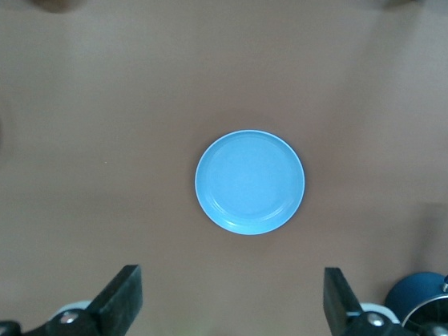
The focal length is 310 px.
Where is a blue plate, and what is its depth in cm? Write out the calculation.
Pixel: (249, 176)
Opposite edges: (195, 182), (304, 182)
Span in pixels = 304 - 195 = 109 px
Physical span ≈ 20.1 cm
Depth = focal length * physical span / span in pixels = 310 * 20.1 / 109 = 57.2 cm
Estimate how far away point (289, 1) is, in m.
0.514
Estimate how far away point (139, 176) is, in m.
0.586
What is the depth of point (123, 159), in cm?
57.9
